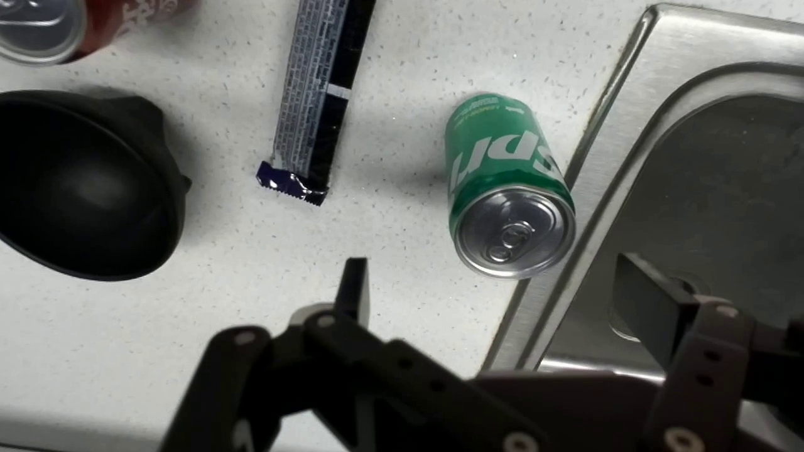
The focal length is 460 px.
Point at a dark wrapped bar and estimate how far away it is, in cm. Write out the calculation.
Location: (314, 100)
Opposite edges: (283, 86), (347, 103)
Size in pixels = sqrt((347 - 283)**2 + (103 - 86)**2) = 66 px
Physical size ~ 3.6 cm
Distance = focal length * physical size / size in pixels = 460 * 3.6 / 66 = 25.1 cm
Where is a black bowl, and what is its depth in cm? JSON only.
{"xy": [81, 188], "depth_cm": 29.1}
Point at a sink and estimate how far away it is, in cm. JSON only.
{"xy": [722, 163], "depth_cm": 28.4}
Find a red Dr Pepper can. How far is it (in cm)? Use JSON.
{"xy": [120, 28], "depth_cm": 18.5}
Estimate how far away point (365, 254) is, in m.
0.343
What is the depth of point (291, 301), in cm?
37.6
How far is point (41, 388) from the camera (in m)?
0.461
